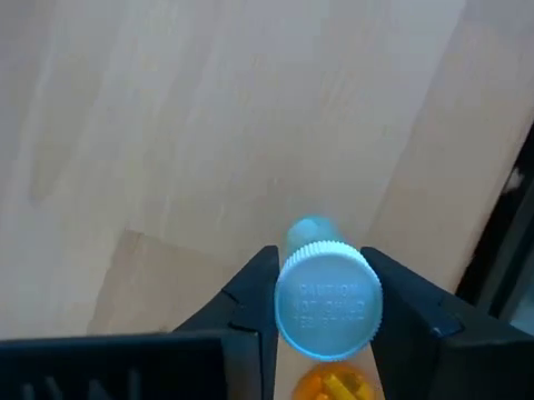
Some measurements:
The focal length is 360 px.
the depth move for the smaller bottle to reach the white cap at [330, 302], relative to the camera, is closer
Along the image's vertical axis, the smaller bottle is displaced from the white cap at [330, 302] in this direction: up.
